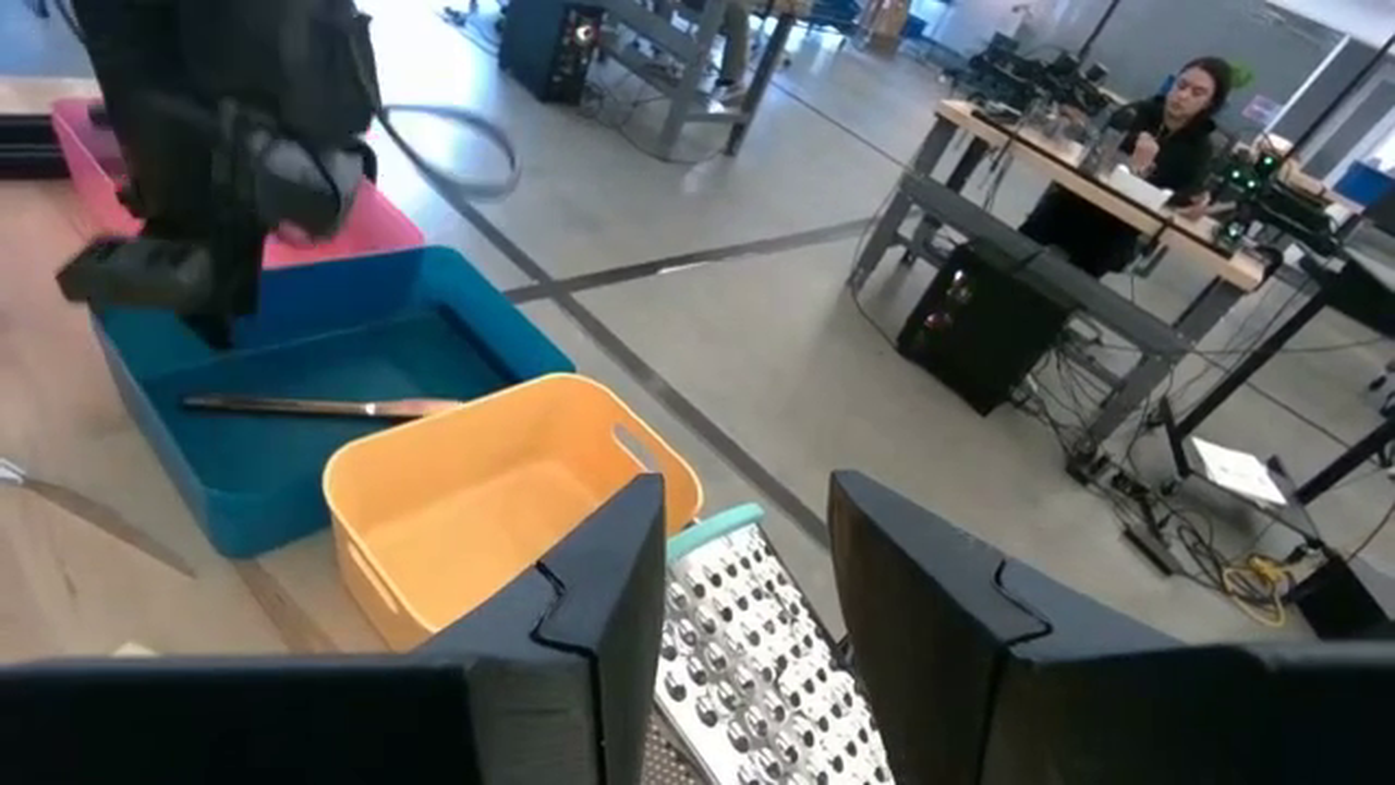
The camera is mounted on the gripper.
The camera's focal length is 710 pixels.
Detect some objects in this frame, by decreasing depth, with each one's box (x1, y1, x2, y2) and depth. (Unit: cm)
white paper: [1192, 438, 1286, 506], 267.6 cm
black computer tower: [898, 240, 1070, 414], 256.4 cm
black computer tower: [1286, 556, 1395, 641], 226.6 cm
wooden desk: [937, 100, 1264, 292], 221.0 cm
teal plastic bin: [94, 246, 573, 558], 60.7 cm
knife: [183, 395, 464, 421], 51.9 cm
orange plastic bin: [325, 375, 702, 652], 46.4 cm
knife: [0, 458, 196, 578], 39.1 cm
wooden desk: [0, 78, 384, 663], 35.9 cm

